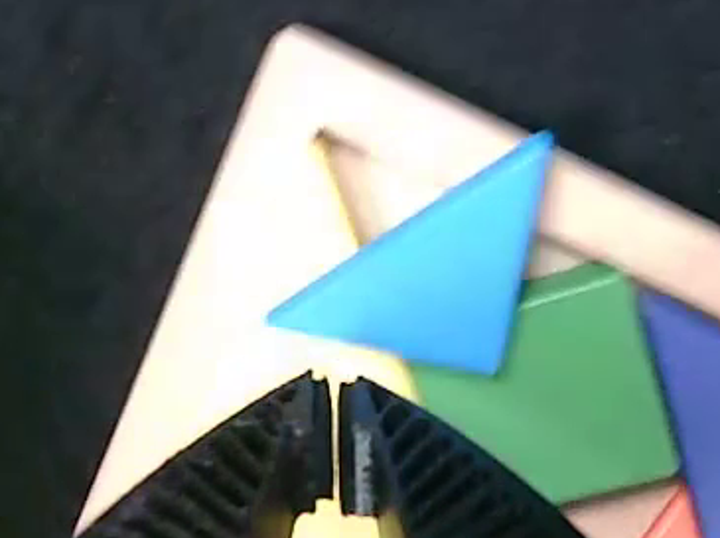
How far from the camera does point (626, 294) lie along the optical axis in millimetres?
136

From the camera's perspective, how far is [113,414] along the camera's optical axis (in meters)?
0.162

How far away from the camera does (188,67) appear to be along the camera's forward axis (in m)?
0.141

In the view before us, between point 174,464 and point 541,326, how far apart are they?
61 mm

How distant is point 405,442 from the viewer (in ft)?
0.386

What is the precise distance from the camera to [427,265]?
0.136 meters

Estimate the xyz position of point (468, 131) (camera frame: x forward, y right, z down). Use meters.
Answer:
(0.137, 0.017, -0.021)

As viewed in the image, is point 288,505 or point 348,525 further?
point 348,525

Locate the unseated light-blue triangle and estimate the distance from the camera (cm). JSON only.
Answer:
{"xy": [431, 272], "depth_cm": 13.6}

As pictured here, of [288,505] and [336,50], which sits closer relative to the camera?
[288,505]

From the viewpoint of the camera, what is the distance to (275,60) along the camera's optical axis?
0.136 metres

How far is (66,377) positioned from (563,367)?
0.284 ft

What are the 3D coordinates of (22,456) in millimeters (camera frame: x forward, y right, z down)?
(167, -62, 34)

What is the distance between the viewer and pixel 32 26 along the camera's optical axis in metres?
0.141

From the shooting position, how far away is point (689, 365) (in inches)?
5.54

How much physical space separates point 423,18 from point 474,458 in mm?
66

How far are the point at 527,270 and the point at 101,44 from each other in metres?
0.075

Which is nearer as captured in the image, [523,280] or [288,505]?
[288,505]
